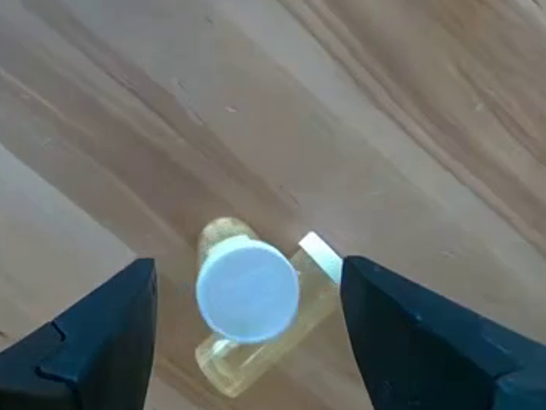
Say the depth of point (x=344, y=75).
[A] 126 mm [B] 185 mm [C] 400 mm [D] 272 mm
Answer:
B
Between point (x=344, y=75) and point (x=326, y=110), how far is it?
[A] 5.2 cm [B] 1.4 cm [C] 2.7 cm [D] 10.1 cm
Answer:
B
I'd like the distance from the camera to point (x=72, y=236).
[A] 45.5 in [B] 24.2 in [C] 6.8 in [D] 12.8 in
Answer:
C
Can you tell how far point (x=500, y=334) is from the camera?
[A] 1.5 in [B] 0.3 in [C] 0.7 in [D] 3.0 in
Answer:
D
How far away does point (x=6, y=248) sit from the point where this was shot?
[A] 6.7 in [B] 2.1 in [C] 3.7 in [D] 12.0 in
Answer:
A
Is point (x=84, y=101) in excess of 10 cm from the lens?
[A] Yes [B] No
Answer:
A
